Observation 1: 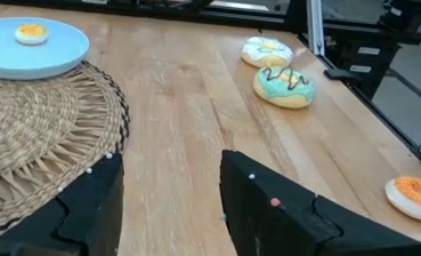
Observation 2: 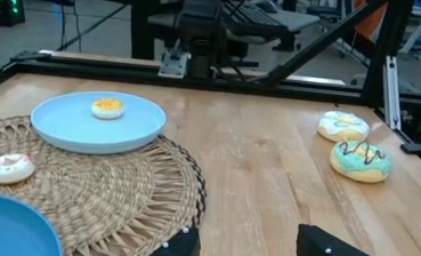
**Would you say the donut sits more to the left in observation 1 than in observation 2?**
yes

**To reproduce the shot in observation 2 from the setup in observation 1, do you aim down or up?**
up

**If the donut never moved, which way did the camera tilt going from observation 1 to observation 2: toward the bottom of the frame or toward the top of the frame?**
toward the top of the frame

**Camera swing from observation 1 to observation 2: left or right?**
left

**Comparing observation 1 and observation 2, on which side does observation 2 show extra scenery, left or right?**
left

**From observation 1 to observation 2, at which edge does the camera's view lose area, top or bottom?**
bottom

